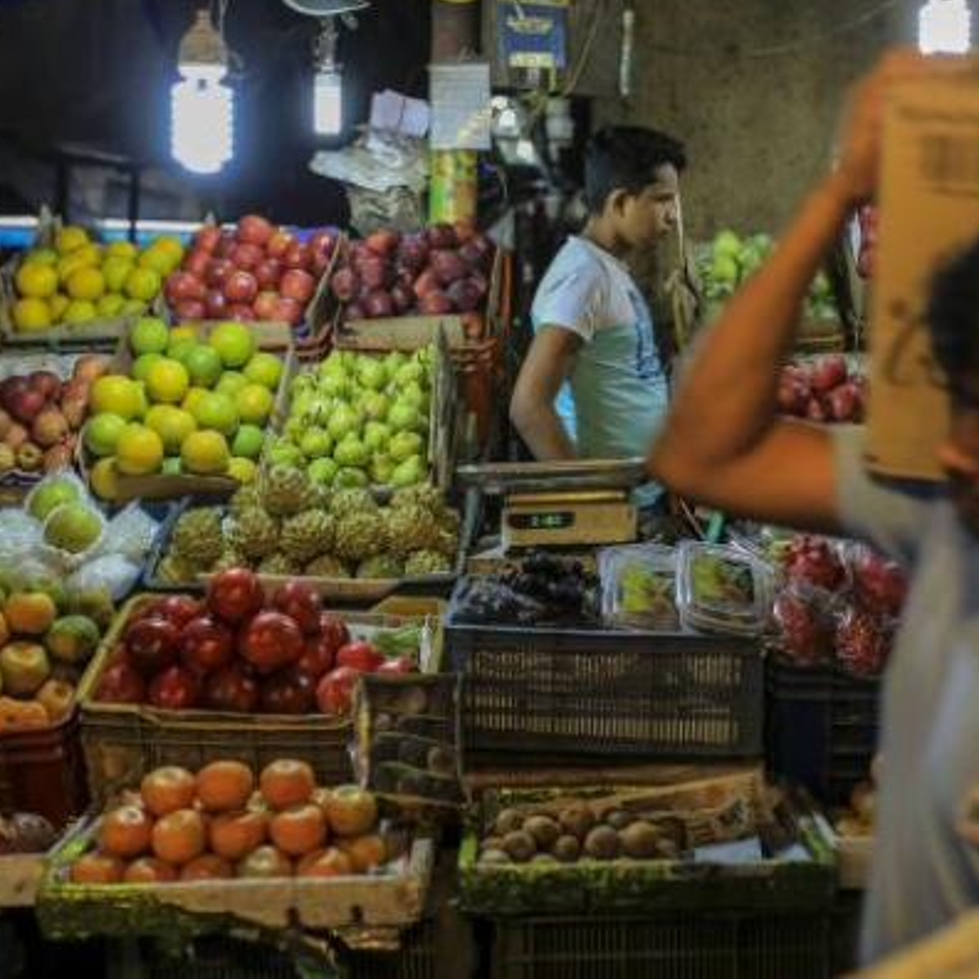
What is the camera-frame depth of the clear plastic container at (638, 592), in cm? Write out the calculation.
Edge pixels: (639, 543), (639, 631)
Real size across the view ≈ 24.1 cm
Size in pixels = 631 - 543 = 88 px
Focal length ≈ 1670 px
Distance from the camera = focal length × real size / size in pixels = 1670 × 24.1 / 88 = 457.4 cm
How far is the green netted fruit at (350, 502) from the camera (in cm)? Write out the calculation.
Edge pixels: (329, 504), (377, 504)
Real size across the view ≈ 16.3 cm
Size in pixels = 377 - 329 = 48 px
Distance from the camera = focal length × real size / size in pixels = 1670 × 16.3 / 48 = 567.1 cm
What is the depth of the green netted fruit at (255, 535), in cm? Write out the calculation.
Edge pixels: (224, 530), (280, 530)
Real size across the view ≈ 18.1 cm
Size in pixels = 280 - 224 = 56 px
Distance from the camera = focal length × real size / size in pixels = 1670 × 18.1 / 56 = 539.8 cm
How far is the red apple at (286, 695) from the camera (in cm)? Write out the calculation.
Edge pixels: (260, 692), (313, 692)
Real size across the view ≈ 14.1 cm
Size in pixels = 313 - 260 = 53 px
Distance from the camera = focal length × real size / size in pixels = 1670 × 14.1 / 53 = 444.3 cm
